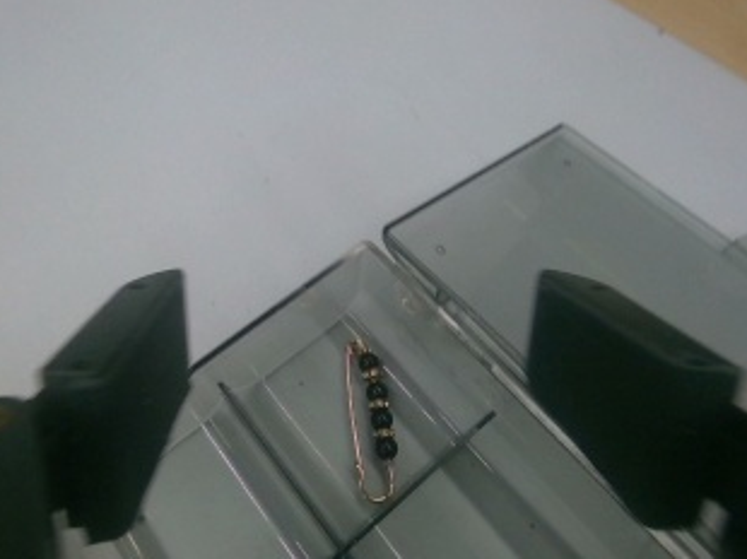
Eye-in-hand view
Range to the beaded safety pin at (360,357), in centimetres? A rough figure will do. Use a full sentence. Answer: Relative to the camera, the beaded safety pin at (360,357) sits at a depth of 19 centimetres.
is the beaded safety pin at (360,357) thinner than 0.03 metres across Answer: yes
